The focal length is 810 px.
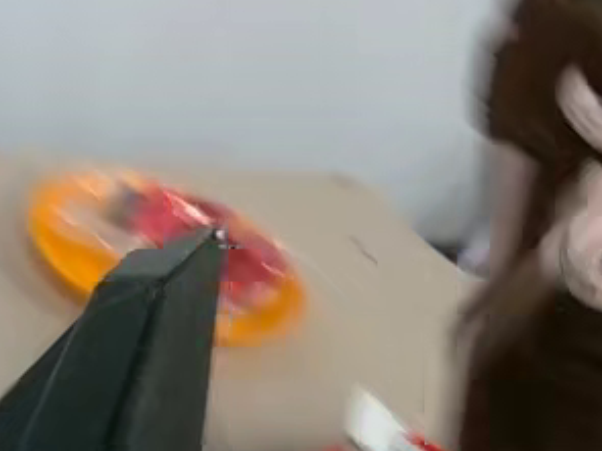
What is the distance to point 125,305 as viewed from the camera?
0.076 metres

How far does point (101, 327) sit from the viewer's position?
0.243ft

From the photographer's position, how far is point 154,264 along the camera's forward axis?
0.086 meters

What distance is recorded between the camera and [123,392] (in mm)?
66

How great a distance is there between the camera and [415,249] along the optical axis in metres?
0.781

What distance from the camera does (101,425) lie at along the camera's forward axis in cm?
6.4

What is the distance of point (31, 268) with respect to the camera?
1.646 feet

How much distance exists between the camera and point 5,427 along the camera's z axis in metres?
0.066

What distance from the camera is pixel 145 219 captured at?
0.524 metres
